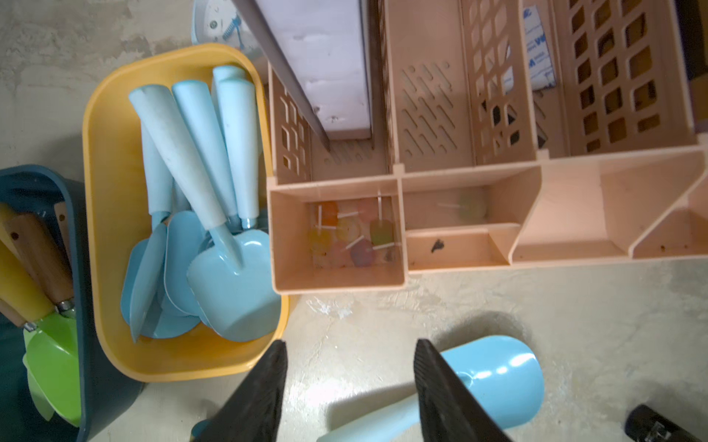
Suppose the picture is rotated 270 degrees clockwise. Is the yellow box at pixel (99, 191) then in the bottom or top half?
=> bottom
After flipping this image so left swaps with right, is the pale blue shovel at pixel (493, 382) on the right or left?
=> left
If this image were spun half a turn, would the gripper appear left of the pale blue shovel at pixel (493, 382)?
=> no
